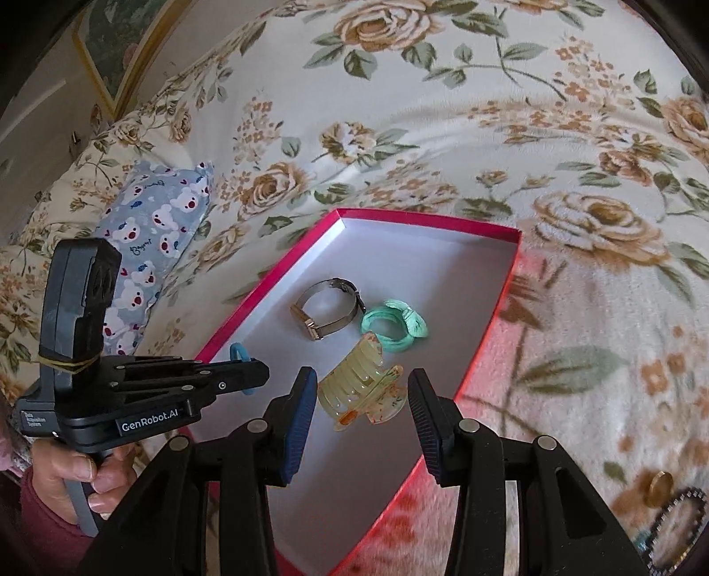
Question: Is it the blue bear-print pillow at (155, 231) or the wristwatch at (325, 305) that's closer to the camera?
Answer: the wristwatch

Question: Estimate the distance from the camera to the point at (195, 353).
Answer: 30.2cm

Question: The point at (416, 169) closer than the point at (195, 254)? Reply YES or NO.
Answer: YES

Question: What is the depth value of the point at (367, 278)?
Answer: 25.6cm

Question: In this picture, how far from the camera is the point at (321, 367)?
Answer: 21.0cm

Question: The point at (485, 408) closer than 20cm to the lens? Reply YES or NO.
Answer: YES

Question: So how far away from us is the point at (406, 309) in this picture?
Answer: 19.4cm

